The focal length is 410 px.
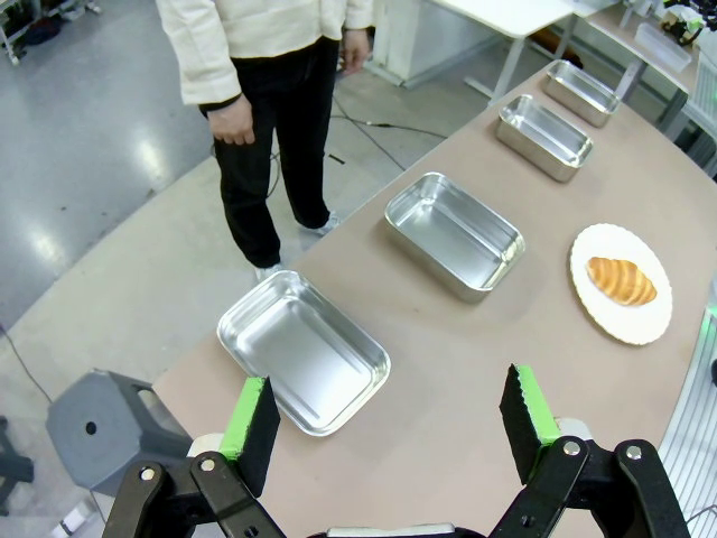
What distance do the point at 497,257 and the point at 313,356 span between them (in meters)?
0.309

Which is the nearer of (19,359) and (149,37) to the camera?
(19,359)

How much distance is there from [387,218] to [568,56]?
276.4cm

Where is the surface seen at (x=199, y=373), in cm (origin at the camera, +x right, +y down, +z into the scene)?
(-19.7, 12.3, 47.0)

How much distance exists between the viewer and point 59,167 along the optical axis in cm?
178.1

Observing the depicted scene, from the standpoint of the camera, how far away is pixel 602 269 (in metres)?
0.561

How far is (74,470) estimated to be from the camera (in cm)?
74.8

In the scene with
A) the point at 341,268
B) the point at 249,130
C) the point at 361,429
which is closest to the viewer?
the point at 361,429

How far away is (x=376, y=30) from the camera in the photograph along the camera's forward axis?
80.16 inches

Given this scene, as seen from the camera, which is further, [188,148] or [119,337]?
[188,148]

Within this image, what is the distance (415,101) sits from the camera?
6.919 feet

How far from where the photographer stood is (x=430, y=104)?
2106mm

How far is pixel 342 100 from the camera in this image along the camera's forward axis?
6.787 feet

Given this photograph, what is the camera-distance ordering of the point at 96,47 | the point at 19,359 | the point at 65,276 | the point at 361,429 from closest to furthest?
the point at 361,429 → the point at 19,359 → the point at 65,276 → the point at 96,47

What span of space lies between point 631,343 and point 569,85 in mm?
656

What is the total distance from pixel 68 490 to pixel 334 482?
137.0 cm

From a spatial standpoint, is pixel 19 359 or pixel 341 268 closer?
pixel 341 268

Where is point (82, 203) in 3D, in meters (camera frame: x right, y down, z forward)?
(-1.379, -0.358, 1.681)

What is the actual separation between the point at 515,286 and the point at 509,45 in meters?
2.815

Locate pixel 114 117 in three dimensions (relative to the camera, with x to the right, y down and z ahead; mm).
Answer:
(-1436, -931, 1968)

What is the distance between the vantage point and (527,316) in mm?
547

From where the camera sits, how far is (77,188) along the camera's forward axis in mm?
1717

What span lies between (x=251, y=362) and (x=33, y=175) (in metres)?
2.260
